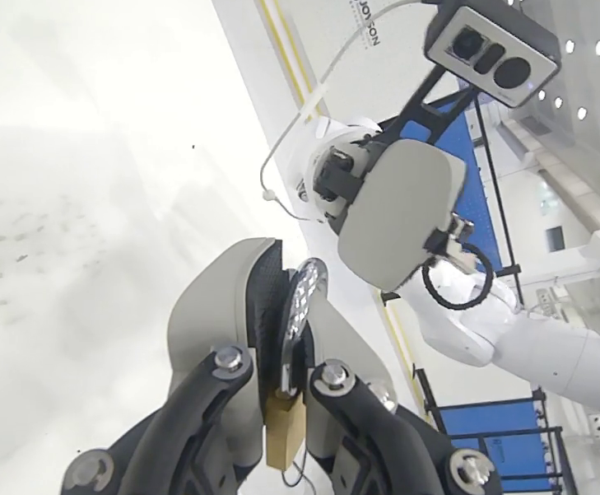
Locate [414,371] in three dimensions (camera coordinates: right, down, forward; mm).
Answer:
(1213, 1312, 4099)

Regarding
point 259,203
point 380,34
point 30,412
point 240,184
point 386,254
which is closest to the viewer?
point 386,254

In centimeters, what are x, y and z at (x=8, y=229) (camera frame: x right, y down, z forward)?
(-19.0, -1.2, 24.9)

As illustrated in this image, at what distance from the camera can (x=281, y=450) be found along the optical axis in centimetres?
11.0

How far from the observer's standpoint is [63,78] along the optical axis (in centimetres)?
32.0

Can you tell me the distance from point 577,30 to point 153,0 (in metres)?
6.735

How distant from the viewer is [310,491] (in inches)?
67.71

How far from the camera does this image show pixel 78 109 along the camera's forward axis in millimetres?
326

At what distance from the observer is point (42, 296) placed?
25.8 cm

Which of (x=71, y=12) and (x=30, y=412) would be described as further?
(x=71, y=12)

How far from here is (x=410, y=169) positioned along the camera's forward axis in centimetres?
16.1

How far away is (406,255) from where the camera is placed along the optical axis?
0.160m

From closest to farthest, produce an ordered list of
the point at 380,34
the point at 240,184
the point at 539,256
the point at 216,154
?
the point at 216,154 < the point at 240,184 < the point at 380,34 < the point at 539,256

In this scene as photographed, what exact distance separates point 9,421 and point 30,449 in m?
0.024

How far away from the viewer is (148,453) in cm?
6.7

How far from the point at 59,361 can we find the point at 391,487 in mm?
267

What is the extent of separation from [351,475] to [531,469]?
323.4 centimetres

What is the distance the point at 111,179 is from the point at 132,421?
0.204 meters

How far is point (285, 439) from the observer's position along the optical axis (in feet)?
0.356

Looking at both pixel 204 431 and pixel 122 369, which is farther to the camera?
pixel 122 369

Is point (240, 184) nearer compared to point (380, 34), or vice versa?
point (240, 184)

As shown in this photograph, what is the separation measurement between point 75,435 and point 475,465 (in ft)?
0.912

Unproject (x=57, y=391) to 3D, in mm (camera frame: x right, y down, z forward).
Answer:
(-164, 96, 251)
